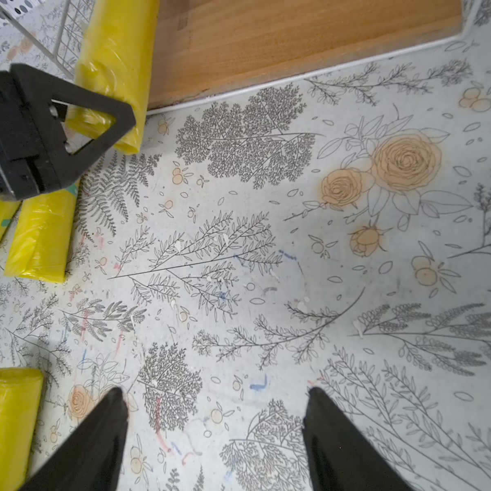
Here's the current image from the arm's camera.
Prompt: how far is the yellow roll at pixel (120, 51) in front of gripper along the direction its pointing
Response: 19.8 cm.

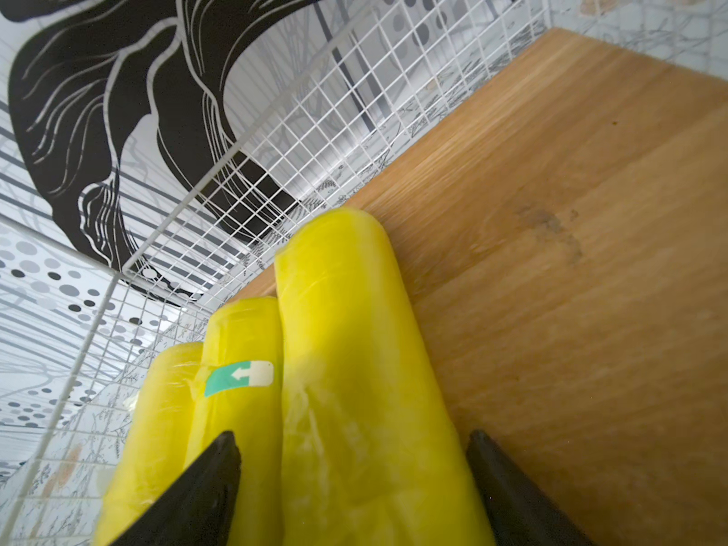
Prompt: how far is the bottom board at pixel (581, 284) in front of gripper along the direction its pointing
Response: 2.6 cm.

